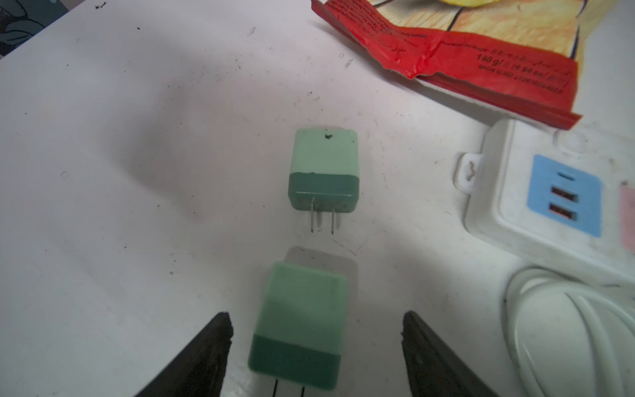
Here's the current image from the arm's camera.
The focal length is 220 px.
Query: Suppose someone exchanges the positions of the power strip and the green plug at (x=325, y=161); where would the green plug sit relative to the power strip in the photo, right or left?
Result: right
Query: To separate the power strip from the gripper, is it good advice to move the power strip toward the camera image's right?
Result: yes
